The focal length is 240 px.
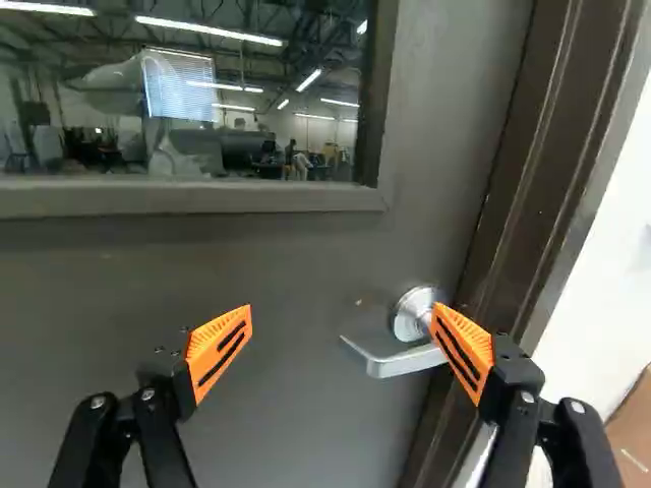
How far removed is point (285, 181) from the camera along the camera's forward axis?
21.4cm

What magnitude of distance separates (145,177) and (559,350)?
55.0 cm

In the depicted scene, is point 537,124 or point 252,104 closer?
point 252,104

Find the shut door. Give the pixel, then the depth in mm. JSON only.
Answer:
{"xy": [274, 408], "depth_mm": 299}

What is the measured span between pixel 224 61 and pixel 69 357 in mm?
268

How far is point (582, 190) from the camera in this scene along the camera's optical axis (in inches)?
8.65

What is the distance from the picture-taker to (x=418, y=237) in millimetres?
285

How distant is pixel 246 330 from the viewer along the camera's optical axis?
177 mm

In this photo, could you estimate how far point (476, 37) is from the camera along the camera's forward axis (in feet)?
0.737

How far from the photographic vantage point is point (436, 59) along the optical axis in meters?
0.219

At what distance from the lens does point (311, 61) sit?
0.629 ft

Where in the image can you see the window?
(192, 107)

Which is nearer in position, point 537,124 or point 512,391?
point 512,391

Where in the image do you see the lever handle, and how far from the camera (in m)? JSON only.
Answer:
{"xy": [402, 361], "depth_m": 0.248}

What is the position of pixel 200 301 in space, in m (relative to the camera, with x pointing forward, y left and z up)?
(0.220, 0.122, -0.043)

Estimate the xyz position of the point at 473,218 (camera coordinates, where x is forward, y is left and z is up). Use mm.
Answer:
(305, -174, 45)

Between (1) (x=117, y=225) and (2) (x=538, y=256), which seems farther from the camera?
(2) (x=538, y=256)

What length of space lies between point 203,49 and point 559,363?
0.589m

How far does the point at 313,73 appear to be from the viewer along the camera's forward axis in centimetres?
19.5

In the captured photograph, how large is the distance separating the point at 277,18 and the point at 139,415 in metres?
0.252
